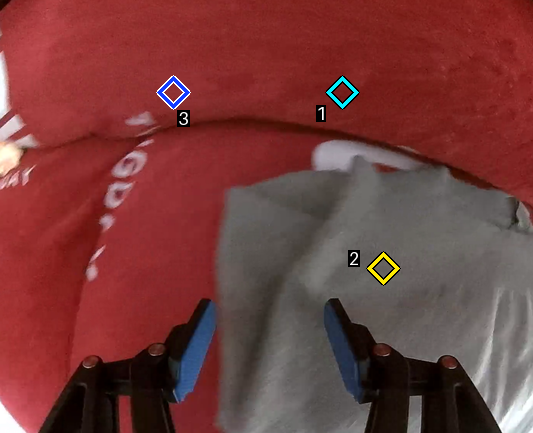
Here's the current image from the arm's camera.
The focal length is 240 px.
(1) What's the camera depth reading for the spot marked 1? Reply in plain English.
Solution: Looks like 144 mm.
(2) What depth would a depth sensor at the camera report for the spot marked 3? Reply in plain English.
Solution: Maybe 167 mm.
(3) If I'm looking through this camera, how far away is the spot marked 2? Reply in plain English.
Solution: Approximately 146 mm.
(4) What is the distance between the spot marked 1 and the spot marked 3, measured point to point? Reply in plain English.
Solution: The distance is about 130 mm.
